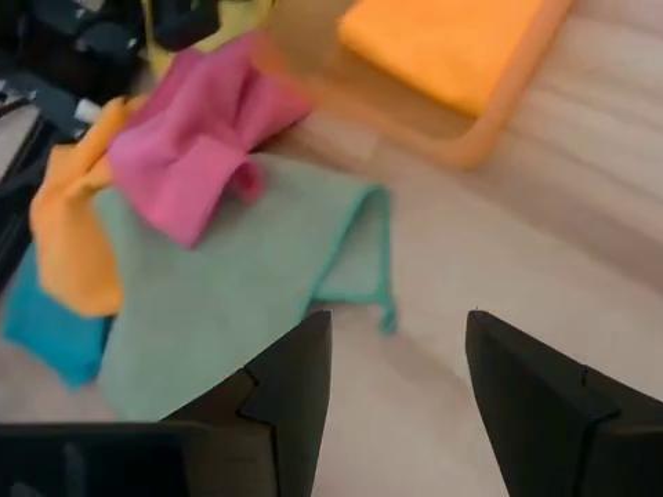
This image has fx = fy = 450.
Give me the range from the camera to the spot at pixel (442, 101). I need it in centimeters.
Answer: 32.2 cm
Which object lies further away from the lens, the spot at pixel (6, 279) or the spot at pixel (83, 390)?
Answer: the spot at pixel (6, 279)
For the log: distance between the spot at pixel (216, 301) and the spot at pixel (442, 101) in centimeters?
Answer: 22.8 cm
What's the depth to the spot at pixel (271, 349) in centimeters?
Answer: 8.3 cm
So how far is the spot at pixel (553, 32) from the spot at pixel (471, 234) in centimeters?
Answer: 15.6 cm
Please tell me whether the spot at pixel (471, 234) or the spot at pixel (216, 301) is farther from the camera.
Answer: the spot at pixel (216, 301)
